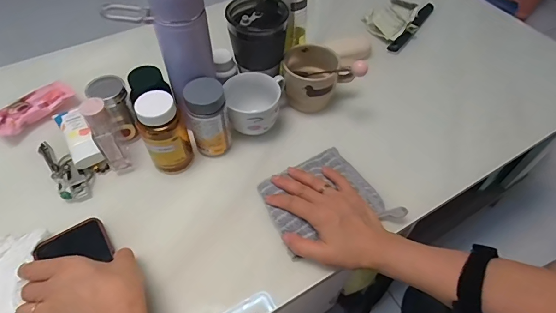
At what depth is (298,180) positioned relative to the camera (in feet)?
1.54

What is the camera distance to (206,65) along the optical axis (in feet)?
1.56

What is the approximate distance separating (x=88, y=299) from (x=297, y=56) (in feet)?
1.41

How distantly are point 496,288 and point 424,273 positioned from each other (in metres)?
0.07

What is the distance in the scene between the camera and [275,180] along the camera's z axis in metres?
0.47

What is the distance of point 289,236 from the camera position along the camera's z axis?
0.42 metres

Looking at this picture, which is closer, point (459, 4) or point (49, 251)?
point (49, 251)

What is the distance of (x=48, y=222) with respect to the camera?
0.45 metres

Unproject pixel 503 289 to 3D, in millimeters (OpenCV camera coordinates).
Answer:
(197, 116, 310)

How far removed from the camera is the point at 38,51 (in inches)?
70.97

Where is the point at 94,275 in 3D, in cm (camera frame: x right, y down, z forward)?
(-17.5, 11.4, 33.8)

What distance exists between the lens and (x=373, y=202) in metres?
0.46

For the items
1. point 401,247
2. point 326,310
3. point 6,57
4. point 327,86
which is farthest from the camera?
point 6,57

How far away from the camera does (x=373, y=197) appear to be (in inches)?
18.55

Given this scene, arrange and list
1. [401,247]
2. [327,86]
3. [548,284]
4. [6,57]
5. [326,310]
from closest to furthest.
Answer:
1. [548,284]
2. [401,247]
3. [327,86]
4. [326,310]
5. [6,57]

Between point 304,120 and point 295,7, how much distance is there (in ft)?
0.55

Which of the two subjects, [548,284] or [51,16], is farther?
[51,16]

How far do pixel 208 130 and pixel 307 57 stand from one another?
8.13 inches

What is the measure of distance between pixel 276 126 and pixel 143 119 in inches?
7.88

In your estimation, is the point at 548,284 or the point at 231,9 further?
the point at 231,9

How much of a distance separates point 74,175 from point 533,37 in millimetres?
846

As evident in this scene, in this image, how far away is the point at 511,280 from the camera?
0.31m

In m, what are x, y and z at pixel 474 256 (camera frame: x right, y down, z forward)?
(0.199, 0.101, 0.360)
